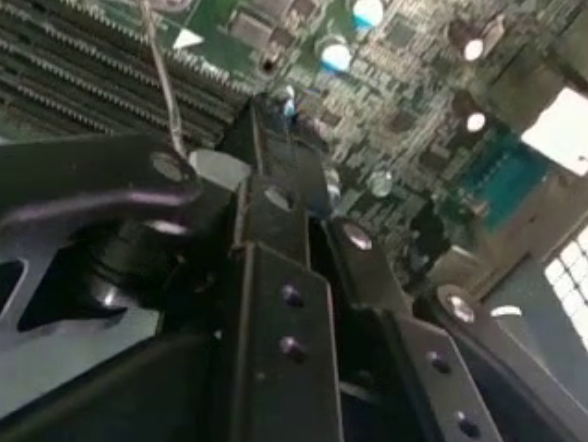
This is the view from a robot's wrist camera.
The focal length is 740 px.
So how far is the spot at (322, 398) from the spot at (426, 76)? Use cm.
Around 14.7 cm
depth of the spot at (522, 154)
Use cm.
Around 21.9 cm
How far are the spot at (285, 350) and the spot at (435, 322) from each other? Use cm.
Around 3.8 cm
